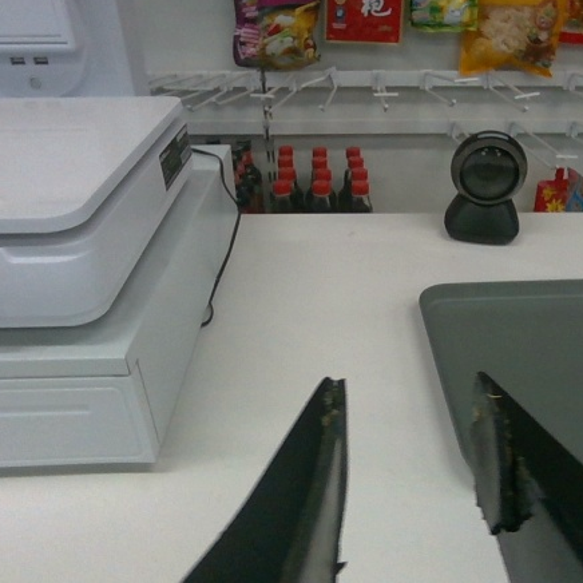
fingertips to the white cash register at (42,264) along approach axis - 19 centimeters
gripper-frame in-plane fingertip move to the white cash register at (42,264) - 18 centimeters left, then 8 centimeters down
